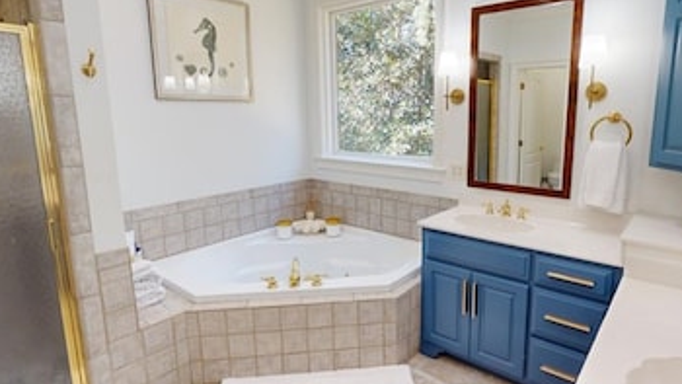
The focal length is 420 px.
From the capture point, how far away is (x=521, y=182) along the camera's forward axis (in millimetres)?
2432

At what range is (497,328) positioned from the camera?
7.09 feet

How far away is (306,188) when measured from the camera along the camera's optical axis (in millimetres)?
3672

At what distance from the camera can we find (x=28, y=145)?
177cm

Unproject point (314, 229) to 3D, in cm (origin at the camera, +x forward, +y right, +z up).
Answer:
(337, -18, -28)

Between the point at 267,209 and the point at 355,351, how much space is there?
1.45 meters

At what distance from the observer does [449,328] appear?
2.37 metres

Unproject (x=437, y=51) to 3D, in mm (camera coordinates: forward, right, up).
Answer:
(2641, 651, 926)

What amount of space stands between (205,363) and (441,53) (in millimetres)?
2288

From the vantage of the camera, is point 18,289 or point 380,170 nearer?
point 18,289

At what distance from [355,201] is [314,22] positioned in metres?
1.46

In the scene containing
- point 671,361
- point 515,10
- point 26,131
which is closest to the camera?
point 671,361

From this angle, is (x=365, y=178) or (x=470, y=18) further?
(x=365, y=178)

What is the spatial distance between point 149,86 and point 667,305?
2871 mm

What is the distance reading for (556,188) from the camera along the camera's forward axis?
2.29 meters

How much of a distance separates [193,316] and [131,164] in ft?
3.40

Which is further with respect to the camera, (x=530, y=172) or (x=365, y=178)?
(x=365, y=178)

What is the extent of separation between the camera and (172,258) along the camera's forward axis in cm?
292

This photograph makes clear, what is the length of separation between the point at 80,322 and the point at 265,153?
1.72 meters

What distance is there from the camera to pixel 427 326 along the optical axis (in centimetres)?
247

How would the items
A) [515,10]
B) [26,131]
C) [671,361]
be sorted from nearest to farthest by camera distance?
[671,361] → [26,131] → [515,10]

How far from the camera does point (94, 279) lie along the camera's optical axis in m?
1.95

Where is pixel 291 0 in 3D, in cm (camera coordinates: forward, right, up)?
(330, -36, 152)
